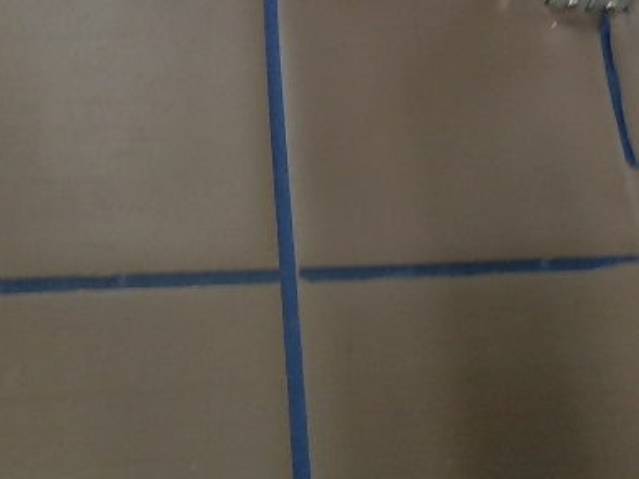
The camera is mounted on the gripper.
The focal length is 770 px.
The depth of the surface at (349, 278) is 478 millimeters.
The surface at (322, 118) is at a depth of 523 millimeters.
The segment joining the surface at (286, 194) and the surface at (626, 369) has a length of 244 millimeters.
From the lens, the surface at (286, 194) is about 499 millimeters away.
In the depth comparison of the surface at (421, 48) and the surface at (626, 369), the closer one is the surface at (626, 369).
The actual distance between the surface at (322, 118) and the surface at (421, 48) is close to 94 millimeters.
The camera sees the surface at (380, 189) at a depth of 504 millimeters.
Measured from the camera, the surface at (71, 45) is 531 millimeters away.
